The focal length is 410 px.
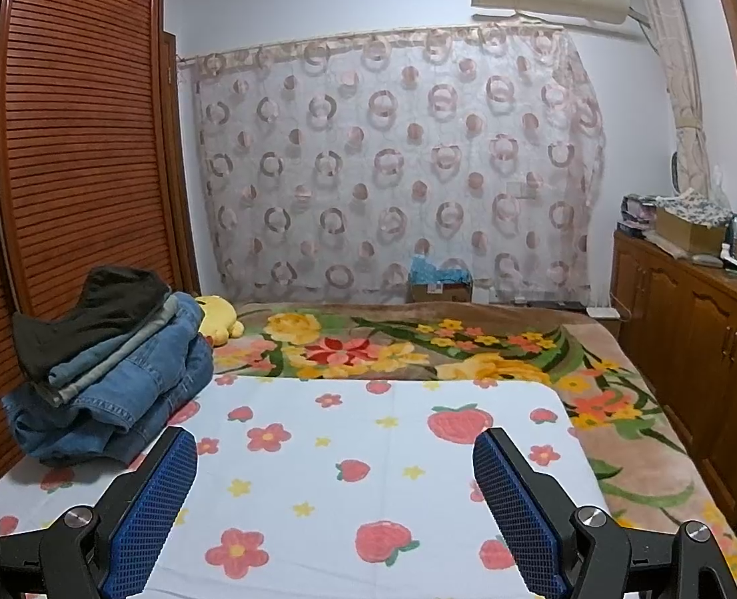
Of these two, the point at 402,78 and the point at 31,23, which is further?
the point at 402,78

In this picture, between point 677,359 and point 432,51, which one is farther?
point 432,51

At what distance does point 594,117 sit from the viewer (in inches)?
83.30

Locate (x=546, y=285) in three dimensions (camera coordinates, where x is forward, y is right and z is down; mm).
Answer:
(2375, 1032, -91)

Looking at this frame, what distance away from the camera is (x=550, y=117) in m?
2.18

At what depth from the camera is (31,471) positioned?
39.5cm

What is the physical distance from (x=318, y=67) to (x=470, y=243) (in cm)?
135.8

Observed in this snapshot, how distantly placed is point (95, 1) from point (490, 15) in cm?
205.1

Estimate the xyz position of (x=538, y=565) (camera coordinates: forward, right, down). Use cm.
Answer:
(7.9, 4.0, 5.8)

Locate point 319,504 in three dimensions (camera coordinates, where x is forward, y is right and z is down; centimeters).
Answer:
(39.1, -4.5, 20.0)

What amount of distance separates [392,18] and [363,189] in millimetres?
1089

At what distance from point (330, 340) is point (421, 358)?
0.31 metres

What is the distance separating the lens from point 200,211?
2.62m

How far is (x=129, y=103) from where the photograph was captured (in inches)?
54.68

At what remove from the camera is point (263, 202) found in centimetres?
256.7

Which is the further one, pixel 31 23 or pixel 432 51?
pixel 432 51

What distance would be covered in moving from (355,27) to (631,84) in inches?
65.77

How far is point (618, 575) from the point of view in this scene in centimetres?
6.2

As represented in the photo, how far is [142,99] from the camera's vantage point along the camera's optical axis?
57.74 inches

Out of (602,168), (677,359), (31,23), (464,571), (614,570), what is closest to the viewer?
(614,570)

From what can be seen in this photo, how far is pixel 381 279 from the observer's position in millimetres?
2553

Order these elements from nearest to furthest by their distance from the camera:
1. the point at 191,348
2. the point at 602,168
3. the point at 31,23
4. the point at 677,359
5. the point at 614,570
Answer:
the point at 614,570
the point at 191,348
the point at 31,23
the point at 677,359
the point at 602,168

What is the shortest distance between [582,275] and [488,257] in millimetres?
576
